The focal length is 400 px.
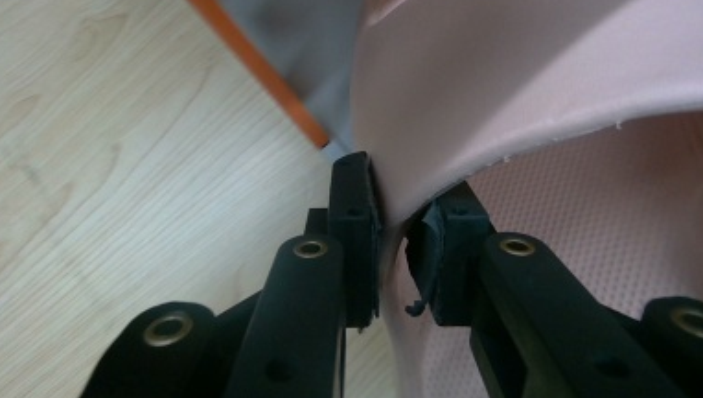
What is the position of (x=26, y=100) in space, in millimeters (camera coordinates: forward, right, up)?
(229, -182, 55)

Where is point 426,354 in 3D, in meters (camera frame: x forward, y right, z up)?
(0.174, 0.033, -0.068)

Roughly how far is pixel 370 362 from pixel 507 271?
12.8 cm

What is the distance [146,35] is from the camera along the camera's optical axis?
223 millimetres

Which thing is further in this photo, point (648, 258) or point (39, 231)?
point (39, 231)

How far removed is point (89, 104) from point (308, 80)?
0.410 ft

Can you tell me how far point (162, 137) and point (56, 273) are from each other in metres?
0.089

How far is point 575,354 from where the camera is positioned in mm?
52

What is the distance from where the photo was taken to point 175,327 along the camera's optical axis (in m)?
0.063

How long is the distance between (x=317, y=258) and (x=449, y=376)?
126mm

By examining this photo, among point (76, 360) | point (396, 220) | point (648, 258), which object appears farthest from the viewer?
point (76, 360)

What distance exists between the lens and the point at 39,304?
21.0 centimetres

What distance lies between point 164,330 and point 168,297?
15.4 cm

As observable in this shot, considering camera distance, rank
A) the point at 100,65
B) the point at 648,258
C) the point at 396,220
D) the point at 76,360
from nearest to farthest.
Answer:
the point at 396,220 → the point at 648,258 → the point at 76,360 → the point at 100,65

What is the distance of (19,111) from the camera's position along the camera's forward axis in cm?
22.8

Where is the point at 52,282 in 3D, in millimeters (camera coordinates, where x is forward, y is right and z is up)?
(211, -155, -43)

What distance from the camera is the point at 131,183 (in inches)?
8.34

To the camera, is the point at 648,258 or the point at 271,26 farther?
the point at 271,26

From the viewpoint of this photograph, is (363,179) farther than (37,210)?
No

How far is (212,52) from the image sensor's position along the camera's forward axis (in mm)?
216

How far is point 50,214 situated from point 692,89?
26.8cm

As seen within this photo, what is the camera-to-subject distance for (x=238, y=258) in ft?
0.648

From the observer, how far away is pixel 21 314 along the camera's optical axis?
211mm
